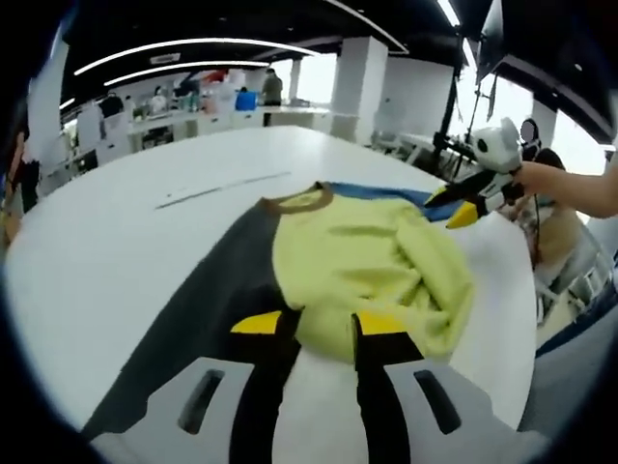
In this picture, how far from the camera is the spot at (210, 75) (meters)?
It's about 3.86m away.
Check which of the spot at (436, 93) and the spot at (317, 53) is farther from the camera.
That would be the spot at (317, 53).
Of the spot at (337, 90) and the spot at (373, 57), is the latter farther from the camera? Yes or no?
no
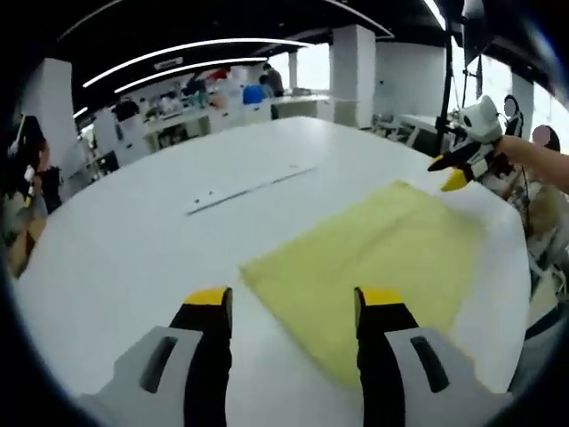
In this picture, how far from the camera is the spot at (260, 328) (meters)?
It's about 0.16m away.
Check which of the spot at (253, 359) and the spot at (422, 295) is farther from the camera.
That would be the spot at (422, 295).
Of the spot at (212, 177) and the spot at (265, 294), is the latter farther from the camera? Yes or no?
no
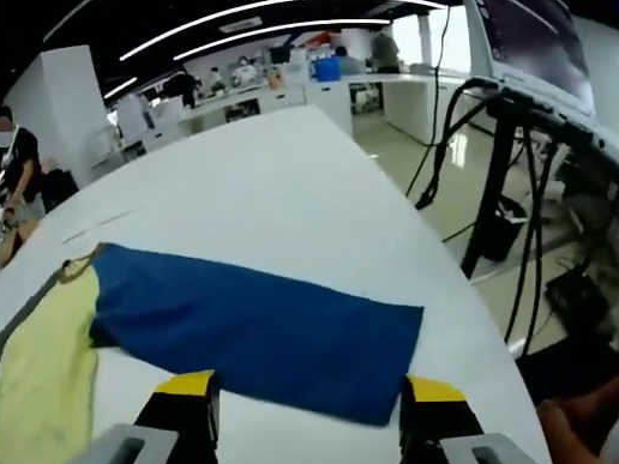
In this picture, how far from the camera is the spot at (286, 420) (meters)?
It's about 0.12m away.
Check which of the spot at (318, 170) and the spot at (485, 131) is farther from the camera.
That would be the spot at (485, 131).
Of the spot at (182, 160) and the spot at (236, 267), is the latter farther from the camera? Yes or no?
no
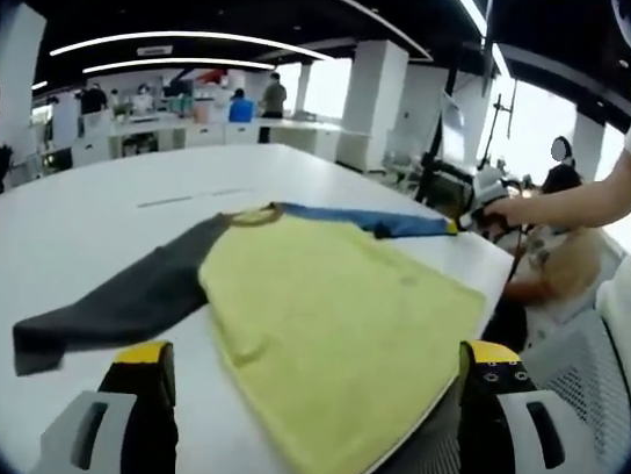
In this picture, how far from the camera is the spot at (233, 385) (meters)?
It's about 0.18m away.
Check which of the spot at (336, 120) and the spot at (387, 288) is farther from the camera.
That would be the spot at (336, 120).
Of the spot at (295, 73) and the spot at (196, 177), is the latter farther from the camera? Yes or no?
no
